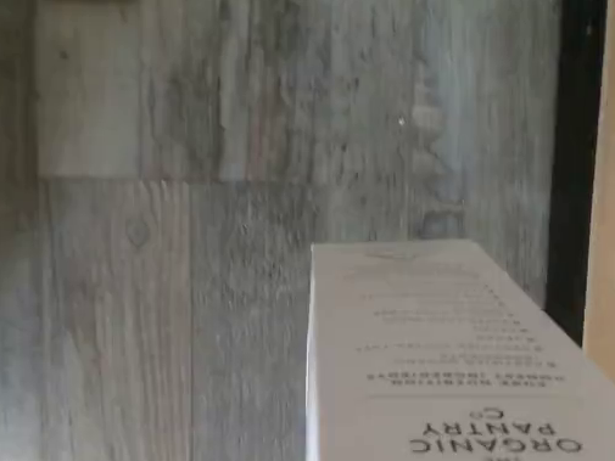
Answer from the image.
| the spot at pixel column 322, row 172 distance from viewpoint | 47.9 cm |
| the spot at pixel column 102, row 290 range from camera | 47.6 cm |
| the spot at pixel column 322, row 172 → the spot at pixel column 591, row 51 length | 17.9 cm |
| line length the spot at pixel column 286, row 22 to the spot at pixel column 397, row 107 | 8.9 cm |
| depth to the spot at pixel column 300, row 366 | 48.8 cm |
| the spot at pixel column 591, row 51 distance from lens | 45.0 cm |
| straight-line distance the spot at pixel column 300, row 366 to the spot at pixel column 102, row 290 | 13.9 cm |
